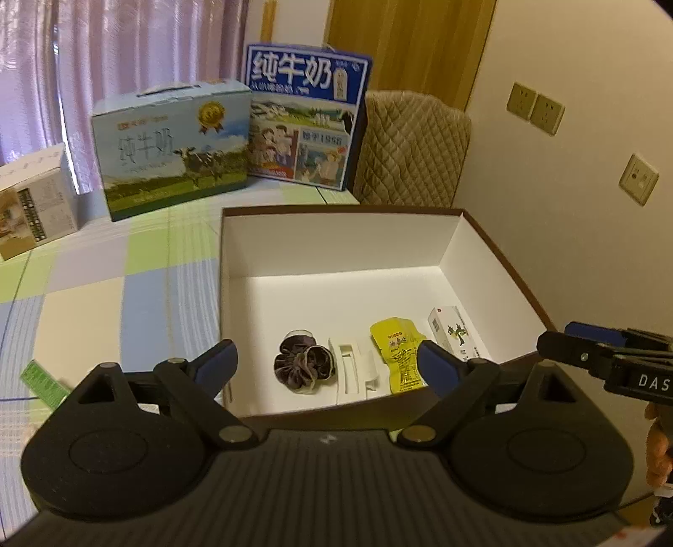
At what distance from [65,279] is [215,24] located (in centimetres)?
118.8

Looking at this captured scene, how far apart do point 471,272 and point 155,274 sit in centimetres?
46.4

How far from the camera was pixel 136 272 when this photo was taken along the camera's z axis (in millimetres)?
403

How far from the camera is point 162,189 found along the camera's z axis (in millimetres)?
492

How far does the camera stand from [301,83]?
496mm

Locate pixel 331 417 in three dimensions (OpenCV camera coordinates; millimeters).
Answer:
(2, 108, 210)

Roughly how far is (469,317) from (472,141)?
0.665 m

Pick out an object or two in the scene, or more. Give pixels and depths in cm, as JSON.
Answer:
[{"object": "yellow sachet", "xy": [400, 354], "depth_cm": 35.8}, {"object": "white carton", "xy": [457, 335], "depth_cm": 37.8}, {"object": "dark purple-brown scrunchie", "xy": [304, 367], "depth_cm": 30.3}, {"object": "tablecloth", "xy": [105, 286], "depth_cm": 37.1}, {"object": "box", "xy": [496, 261], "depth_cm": 37.7}]

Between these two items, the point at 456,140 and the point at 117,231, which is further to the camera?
the point at 456,140

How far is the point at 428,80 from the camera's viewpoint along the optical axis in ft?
2.308

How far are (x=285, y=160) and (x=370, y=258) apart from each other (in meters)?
0.289

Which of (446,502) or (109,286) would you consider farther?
(109,286)

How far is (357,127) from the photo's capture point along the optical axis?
0.546m

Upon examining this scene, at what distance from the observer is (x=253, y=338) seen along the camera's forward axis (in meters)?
0.365

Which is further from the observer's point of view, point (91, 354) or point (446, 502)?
point (91, 354)

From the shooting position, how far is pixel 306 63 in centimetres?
47.0

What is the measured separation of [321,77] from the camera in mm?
485

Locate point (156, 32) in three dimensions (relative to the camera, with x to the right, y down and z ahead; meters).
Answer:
(-0.723, -0.995, 0.888)
